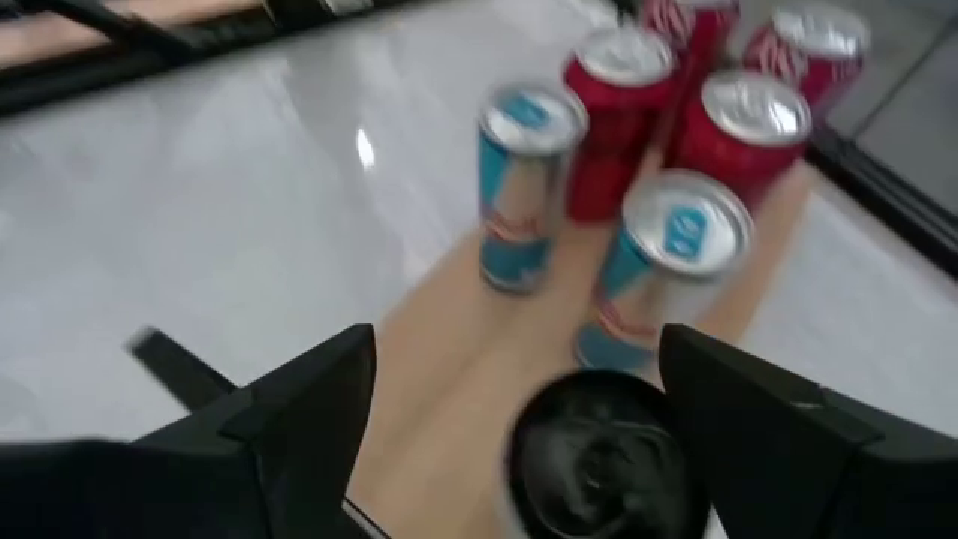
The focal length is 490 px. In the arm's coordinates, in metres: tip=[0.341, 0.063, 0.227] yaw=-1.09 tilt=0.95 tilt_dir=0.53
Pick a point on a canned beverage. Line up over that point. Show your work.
Canned beverage: at (683, 238)
Where the gripper would land: (520, 405)
Gap right in the picture ~ 0.069 m
Gap up in the picture ~ 0.074 m
Picture right, in the arm's axes = (cos(yaw), sin(yaw)) = (cos(-1.09), sin(-1.09)) = (0.462, -0.887)
Picture up, in the arm's axes = (-sin(yaw), cos(yaw)) = (0.887, 0.462)
Move = gap right * picture right + gap up * picture up = 0.069 * (0.462, -0.887) + 0.074 * (0.887, 0.462) = (0.098, -0.027) m
New position = tip + move = (0.341, 0.063) + (0.098, -0.027) = (0.439, 0.036) m
Length of the move = sqrt(0.098**2 + (-0.027)**2) = 0.102 m
Lined up before the move (within 0.02 m)? 0.102 >= 0.02, so no
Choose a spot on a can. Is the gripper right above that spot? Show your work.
Can: at (810, 45)
Where the gripper would land: (520, 405)
Gap right in the picture ~ 0.179 m
Gap up in the picture ~ 0.219 m
Picture right, in the arm's axes = (cos(yaw), sin(yaw)) = (cos(-1.09), sin(-1.09)) = (0.462, -0.887)
Picture up, in the arm's axes = (-sin(yaw), cos(yaw)) = (0.887, 0.462)
Move = gap right * picture right + gap up * picture up = 0.179 * (0.462, -0.887) + 0.219 * (0.887, 0.462) = (0.277, -0.058) m
New position = tip + move = (0.341, 0.063) + (0.277, -0.058) = (0.618, 0.005) m
Length of the move = sqrt(0.277**2 + (-0.058)**2) = 0.283 m
Lined up (within 0.02 m)? 0.283 >= 0.02, so no
